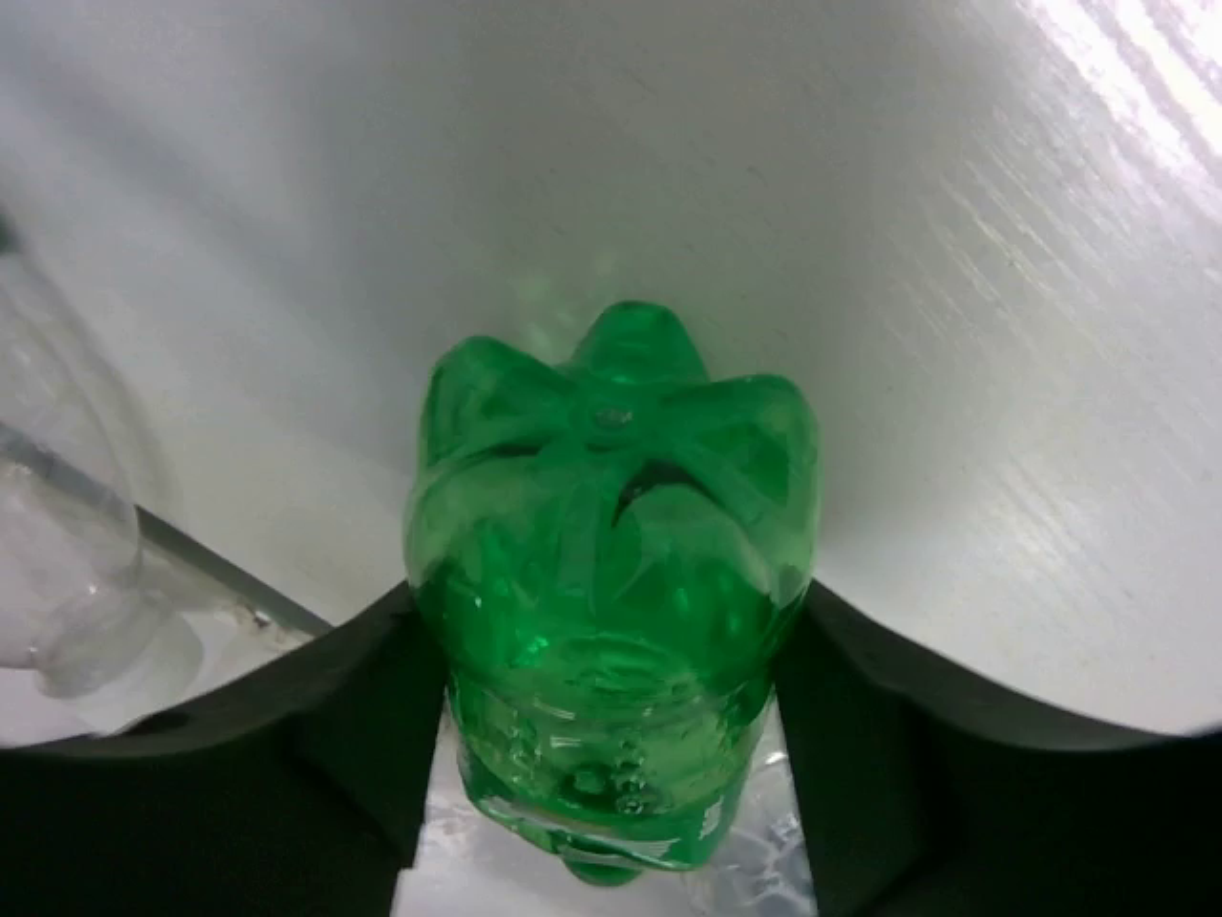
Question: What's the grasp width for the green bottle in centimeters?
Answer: 6 cm.

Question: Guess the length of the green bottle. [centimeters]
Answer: 10 cm.

